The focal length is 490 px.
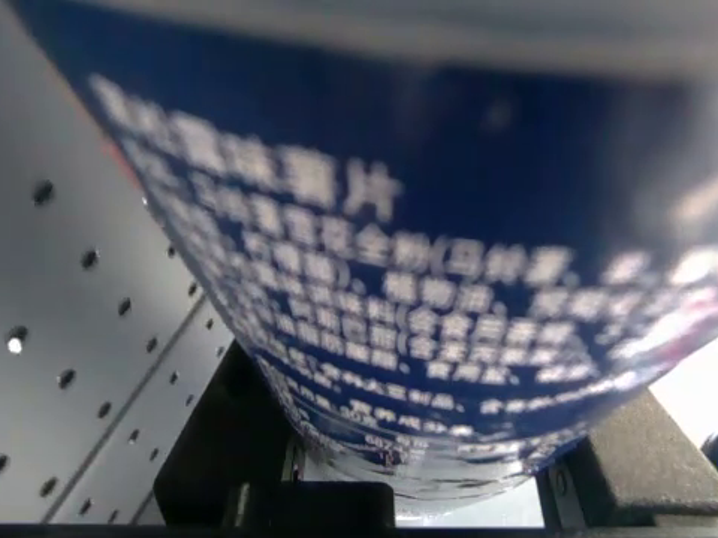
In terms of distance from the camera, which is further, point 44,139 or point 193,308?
point 193,308

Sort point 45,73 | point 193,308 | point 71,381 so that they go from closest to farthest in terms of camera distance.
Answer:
point 45,73
point 71,381
point 193,308

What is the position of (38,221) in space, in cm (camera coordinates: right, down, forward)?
(-7.0, -1.0, 10.7)

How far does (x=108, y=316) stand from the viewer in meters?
0.141

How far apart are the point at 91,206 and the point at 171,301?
5.6cm

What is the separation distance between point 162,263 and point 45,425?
0.055 metres

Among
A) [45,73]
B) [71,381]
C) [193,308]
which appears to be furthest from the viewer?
[193,308]

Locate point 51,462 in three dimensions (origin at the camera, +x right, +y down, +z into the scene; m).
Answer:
(-0.090, 0.057, 0.142)

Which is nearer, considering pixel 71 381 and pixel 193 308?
pixel 71 381

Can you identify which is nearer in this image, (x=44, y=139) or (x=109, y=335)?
(x=44, y=139)

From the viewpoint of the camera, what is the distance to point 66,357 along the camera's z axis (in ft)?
0.433

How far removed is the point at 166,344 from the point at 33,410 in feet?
0.171

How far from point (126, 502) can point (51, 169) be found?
0.480 feet

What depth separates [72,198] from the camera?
0.371 ft

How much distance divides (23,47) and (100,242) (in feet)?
0.167

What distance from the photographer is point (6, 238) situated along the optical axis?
4.02 inches

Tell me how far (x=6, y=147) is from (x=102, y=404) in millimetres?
91

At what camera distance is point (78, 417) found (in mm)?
146

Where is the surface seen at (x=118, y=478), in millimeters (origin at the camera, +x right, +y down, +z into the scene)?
(-89, 78, 180)

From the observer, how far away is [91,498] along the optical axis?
16.8cm

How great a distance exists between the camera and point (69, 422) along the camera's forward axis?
14.3 cm

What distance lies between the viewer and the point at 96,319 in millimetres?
137

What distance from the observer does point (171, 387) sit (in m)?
0.190
